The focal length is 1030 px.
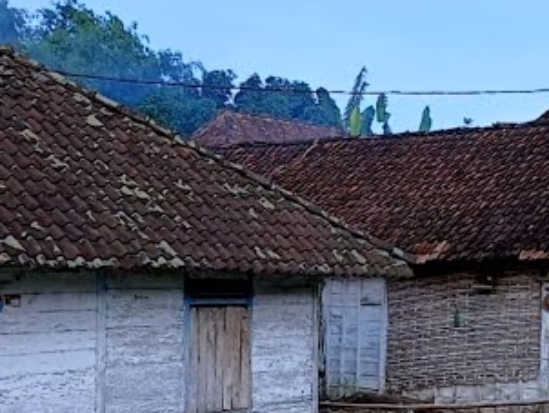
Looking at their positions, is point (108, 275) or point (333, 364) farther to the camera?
point (333, 364)

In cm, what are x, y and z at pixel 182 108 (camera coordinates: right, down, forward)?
(-203, -217, 2324)

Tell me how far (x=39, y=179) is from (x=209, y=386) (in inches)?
75.5

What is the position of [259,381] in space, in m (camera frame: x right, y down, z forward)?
(-0.12, 1.34, 7.84)

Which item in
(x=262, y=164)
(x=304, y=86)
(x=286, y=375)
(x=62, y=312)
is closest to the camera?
(x=62, y=312)

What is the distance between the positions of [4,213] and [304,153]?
343 inches

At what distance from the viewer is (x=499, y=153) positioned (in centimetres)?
1249

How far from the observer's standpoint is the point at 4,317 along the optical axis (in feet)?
21.0

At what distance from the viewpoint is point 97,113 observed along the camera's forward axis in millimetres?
8788

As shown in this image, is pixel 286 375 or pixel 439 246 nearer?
pixel 286 375

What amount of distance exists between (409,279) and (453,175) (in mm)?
2016

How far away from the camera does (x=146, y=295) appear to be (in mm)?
7214

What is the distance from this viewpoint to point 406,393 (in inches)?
420

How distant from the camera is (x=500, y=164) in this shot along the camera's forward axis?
1220 cm

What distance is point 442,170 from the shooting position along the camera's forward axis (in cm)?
1273

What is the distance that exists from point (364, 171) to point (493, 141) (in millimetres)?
1741

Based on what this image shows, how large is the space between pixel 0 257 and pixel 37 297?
620 mm

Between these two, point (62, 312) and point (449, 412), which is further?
point (449, 412)

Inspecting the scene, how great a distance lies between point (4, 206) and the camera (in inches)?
261

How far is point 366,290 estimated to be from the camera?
36.5 feet

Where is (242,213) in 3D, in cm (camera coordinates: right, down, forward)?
(-25, 6, 827)

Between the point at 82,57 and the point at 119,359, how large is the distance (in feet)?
37.8

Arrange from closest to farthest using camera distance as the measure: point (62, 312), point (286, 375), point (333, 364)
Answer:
point (62, 312)
point (286, 375)
point (333, 364)
